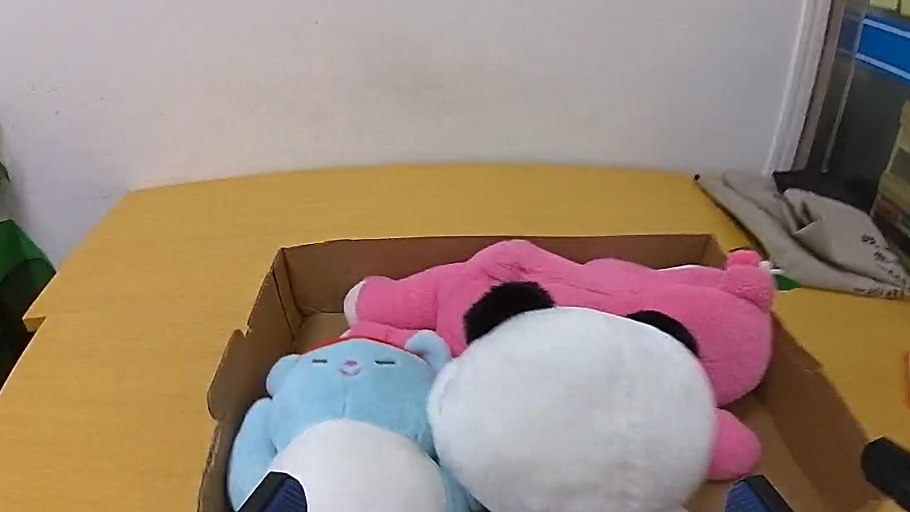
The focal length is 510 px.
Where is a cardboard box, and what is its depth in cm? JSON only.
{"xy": [810, 436], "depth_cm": 37.8}
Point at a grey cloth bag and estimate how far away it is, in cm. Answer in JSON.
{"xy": [823, 241], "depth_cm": 65.8}
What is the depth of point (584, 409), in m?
0.237
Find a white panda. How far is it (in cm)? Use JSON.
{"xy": [575, 421], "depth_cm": 23.5}
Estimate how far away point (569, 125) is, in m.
0.865
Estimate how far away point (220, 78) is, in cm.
66.6
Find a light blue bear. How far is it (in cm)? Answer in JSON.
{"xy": [341, 421], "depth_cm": 26.4}
